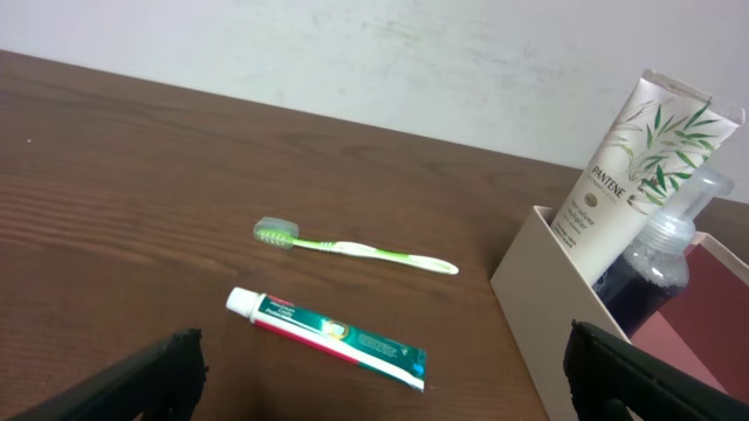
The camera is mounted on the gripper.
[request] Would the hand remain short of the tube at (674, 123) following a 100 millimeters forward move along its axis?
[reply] Yes
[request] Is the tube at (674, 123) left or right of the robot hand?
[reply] Right
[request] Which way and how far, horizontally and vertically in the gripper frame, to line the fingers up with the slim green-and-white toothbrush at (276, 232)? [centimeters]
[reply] Left 8.9 centimeters, then down 9.1 centimeters
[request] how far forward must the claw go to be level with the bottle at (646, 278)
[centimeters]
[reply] Roughly 13.9 centimeters
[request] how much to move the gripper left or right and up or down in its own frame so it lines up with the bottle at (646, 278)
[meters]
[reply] Right 0.183 meters, then down 0.081 meters
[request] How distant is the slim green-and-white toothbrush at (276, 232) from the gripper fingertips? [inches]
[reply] Roughly 10.0 inches
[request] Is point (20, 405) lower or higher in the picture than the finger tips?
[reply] Lower
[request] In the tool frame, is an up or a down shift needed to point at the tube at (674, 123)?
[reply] Up
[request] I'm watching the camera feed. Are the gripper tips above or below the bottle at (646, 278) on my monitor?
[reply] Below
